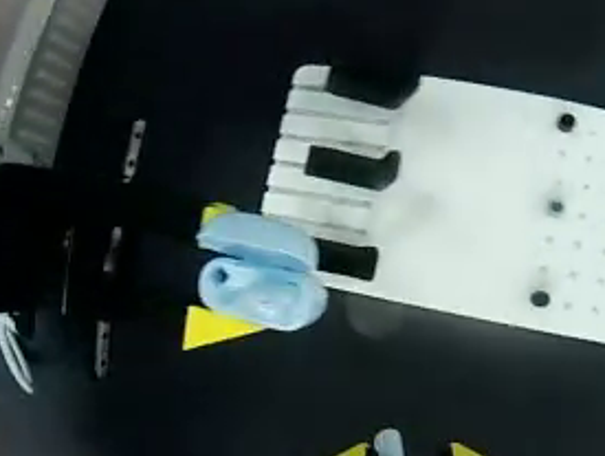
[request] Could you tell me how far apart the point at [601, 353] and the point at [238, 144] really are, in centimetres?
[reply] 30.4 centimetres
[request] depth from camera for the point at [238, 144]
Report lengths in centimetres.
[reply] 36.0 centimetres
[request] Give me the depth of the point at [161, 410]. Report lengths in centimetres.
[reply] 35.7 centimetres
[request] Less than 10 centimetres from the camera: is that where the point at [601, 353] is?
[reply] no
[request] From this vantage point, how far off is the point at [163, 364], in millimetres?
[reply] 360 millimetres
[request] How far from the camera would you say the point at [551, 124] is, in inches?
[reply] 10.8 inches
